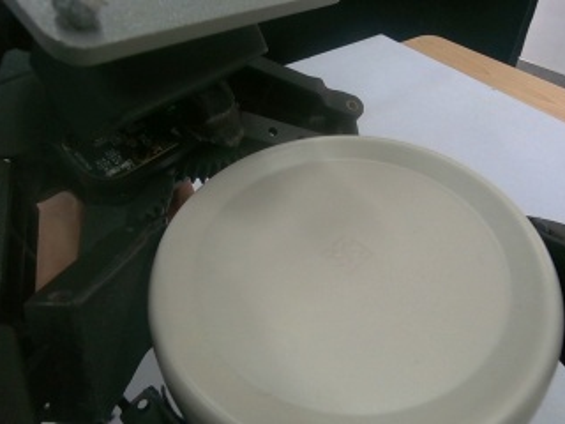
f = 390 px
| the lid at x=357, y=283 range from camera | 3in |
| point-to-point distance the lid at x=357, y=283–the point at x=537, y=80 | 20in |
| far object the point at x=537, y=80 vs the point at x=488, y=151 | the point at x=537, y=80 |
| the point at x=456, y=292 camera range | 3in |
